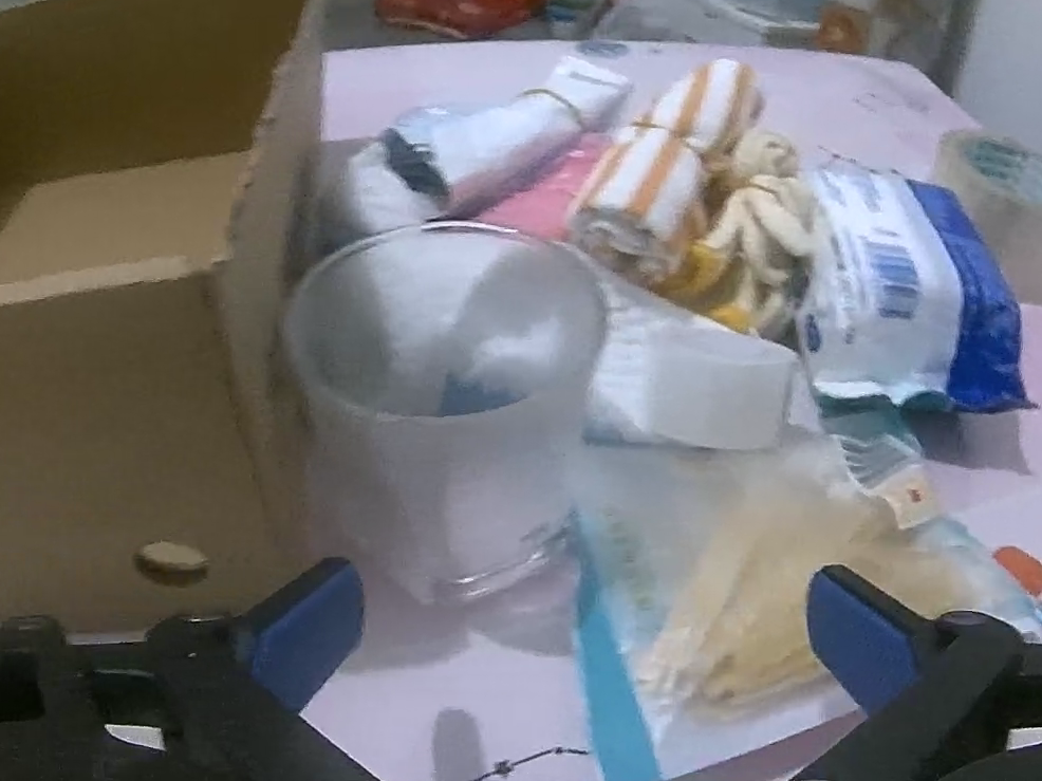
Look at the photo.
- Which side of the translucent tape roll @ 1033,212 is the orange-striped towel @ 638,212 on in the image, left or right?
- left
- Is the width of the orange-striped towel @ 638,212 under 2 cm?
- nope
